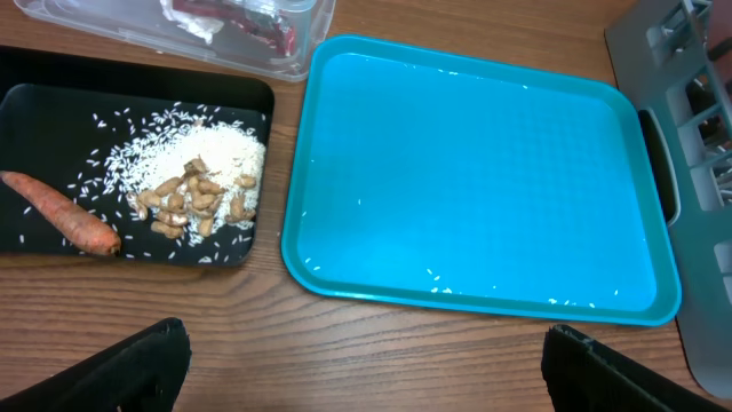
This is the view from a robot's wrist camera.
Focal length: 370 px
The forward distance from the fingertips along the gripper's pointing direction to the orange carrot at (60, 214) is 20 cm.
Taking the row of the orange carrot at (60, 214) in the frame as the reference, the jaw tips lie below it.
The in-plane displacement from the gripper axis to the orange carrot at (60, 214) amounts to 25 cm left and 7 cm down.
